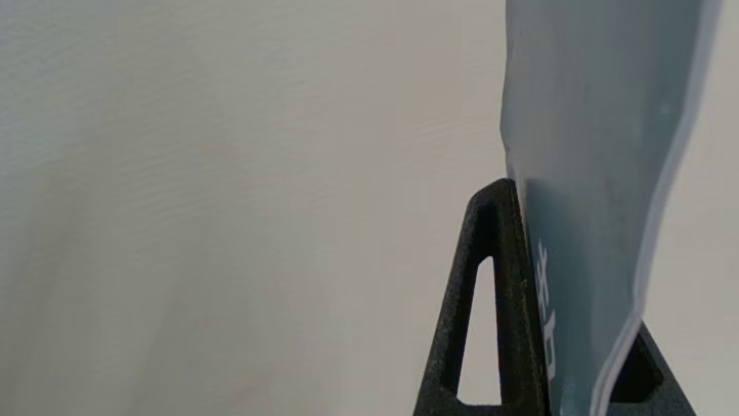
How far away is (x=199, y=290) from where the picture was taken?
22.9cm

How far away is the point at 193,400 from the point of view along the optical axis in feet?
0.78

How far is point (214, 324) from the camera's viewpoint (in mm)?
234

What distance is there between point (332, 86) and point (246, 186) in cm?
4.5

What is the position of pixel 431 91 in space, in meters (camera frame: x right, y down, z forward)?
(0.023, -0.044, 0.251)

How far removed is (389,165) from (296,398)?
9.4 cm

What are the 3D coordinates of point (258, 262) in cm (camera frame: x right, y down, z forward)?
(-3.7, 1.9, 23.7)

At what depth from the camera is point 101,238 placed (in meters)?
0.21

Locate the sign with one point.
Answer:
[616,107]

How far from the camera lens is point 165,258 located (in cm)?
22.3

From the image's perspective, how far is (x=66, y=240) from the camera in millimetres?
208

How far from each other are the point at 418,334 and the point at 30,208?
0.14 metres

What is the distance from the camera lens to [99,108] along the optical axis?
0.20 metres

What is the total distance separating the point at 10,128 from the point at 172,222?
0.05 meters

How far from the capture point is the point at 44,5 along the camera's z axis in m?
0.19
